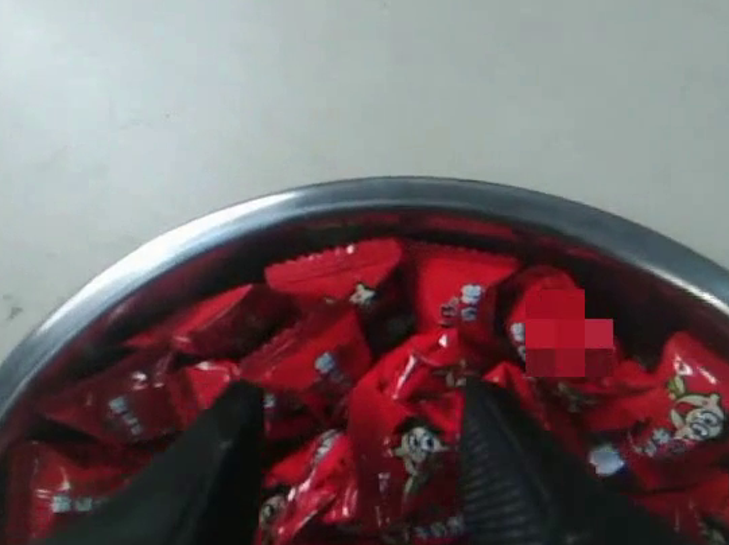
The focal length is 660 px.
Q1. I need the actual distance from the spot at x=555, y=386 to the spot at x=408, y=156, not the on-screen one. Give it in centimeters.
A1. 7.1 centimeters

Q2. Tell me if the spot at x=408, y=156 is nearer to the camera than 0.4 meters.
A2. yes

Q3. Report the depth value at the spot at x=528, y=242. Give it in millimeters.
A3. 145 millimeters

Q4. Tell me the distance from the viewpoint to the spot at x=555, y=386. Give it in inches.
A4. 6.1 inches

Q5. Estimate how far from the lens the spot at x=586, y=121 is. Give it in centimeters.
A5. 17.3 centimeters

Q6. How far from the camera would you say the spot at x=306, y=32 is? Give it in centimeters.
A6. 18.8 centimeters

